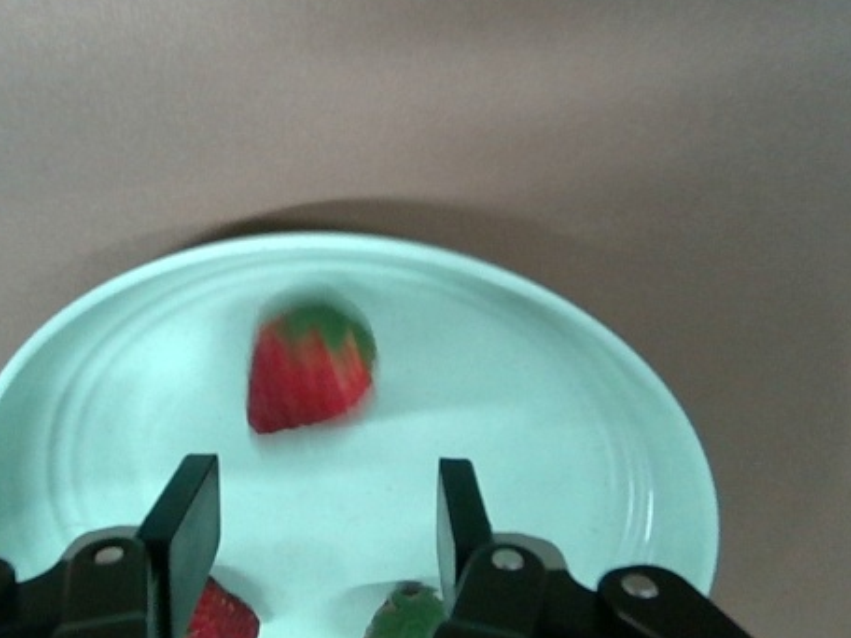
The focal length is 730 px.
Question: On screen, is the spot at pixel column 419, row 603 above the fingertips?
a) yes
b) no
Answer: b) no

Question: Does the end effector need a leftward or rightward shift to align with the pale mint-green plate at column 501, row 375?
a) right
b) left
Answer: a) right

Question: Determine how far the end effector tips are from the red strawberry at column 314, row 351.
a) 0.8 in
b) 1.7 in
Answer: b) 1.7 in

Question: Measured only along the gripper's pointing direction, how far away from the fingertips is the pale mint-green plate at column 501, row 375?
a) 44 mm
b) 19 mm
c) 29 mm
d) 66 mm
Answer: c) 29 mm

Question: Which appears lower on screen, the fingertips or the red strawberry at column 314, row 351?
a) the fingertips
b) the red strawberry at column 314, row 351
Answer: a) the fingertips

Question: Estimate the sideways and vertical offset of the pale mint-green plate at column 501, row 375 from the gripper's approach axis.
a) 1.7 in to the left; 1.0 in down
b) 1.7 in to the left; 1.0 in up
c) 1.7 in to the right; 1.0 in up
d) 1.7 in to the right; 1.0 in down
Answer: c) 1.7 in to the right; 1.0 in up

